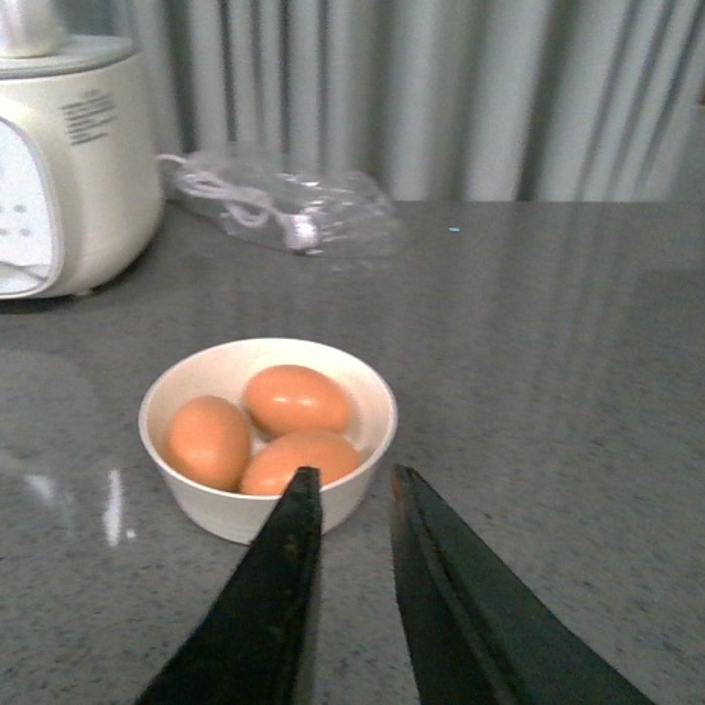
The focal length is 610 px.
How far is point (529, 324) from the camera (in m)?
0.445
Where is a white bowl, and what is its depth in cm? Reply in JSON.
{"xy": [219, 371], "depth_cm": 32.4}
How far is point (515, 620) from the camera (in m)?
0.066
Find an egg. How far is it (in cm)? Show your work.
Location: (208, 432)
Endpoints: (168, 425), (250, 455)
Size in the image = sqrt((250 - 168)**2 + (455 - 425)**2) = 87 px
Physical size ~ 4.1 cm
Depth = focal length * physical size / size in the image = 610 * 4.1 / 87 = 28.7 cm
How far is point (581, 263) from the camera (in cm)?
53.8
